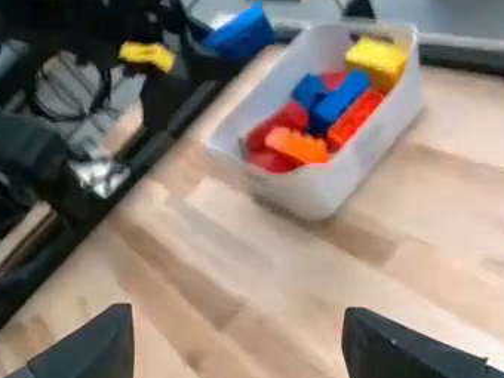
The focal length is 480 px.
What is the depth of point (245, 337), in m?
0.451
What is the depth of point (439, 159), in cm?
44.7
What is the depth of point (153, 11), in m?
0.389
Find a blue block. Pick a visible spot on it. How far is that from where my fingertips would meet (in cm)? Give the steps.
Where the fingertips would meet: at (245, 325), depth ≈ 10.9 cm
Blue block: at (328, 111), depth ≈ 46.7 cm
Ahead = object depth − fingertip depth = 46.7 − 10.9 = 35.8 cm
Right of the fingertips ≈ 11.6 cm
Down from the fingertips ≈ -14.7 cm
Total distance = √(ahead² + right² + down²) = √(35.8² + 11.6² + (-14.7)²) = 40.4 cm
